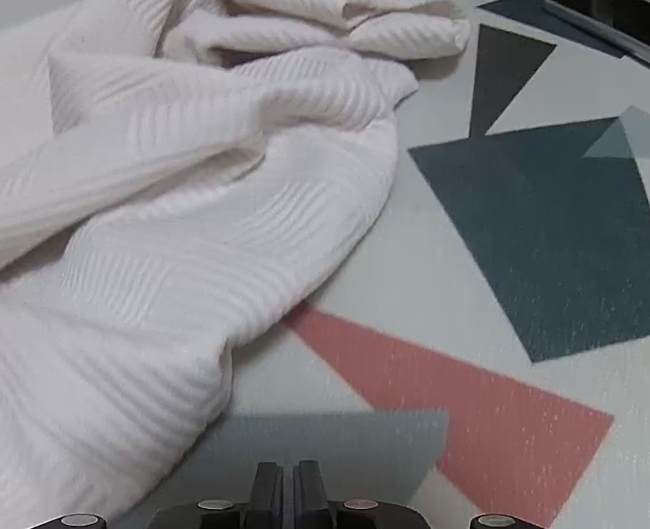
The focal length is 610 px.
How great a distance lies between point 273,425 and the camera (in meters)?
0.194

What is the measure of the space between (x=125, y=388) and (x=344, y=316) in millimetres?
84

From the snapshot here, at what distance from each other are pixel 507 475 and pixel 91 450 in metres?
0.124

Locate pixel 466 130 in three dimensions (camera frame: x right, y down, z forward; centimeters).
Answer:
(7.2, -6.8, 30.8)

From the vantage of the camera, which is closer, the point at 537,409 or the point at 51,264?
the point at 537,409

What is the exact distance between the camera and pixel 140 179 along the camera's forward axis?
244 millimetres

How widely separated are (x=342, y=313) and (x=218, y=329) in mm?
50

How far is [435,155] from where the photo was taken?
0.970 ft

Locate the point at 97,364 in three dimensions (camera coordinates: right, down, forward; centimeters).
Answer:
(-6.8, 3.0, 17.9)

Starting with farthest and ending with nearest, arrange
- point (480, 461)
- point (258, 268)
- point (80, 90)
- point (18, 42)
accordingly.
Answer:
1. point (18, 42)
2. point (80, 90)
3. point (258, 268)
4. point (480, 461)

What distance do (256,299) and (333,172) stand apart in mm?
72

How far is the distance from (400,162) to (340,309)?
9.8 centimetres

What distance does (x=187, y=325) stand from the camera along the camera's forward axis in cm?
20.0

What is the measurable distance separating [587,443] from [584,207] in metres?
0.116

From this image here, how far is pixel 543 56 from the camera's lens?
1.196 feet

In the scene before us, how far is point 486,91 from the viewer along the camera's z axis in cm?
33.8

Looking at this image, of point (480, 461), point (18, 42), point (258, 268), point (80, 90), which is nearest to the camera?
point (480, 461)

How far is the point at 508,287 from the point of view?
225 millimetres

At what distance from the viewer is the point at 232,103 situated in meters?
0.244

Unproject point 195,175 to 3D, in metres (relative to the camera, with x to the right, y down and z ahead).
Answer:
(-0.053, -0.037, 0.257)

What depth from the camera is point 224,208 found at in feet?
0.817

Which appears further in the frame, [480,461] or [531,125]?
[531,125]

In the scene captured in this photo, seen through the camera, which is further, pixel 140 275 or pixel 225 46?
pixel 225 46
